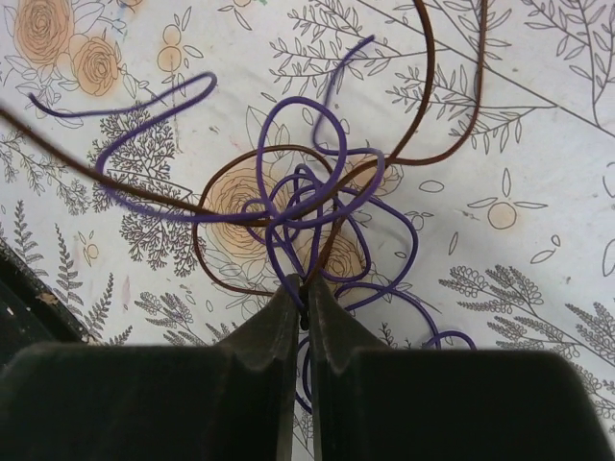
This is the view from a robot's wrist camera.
(1) Estimate the camera's range to pixel <332, 326>.
Solution: about 3.6 in
(2) How do pixel <219, 91> and pixel <473, 31> compare, which is closer to the camera?
Solution: pixel <473, 31>
(3) How much larger is the depth of pixel <7, 230> than that of pixel <527, 311>?
Solution: about 3.2 in
(4) How far is pixel <219, 91> from pixel <7, 230>?
Solution: about 6.0 in
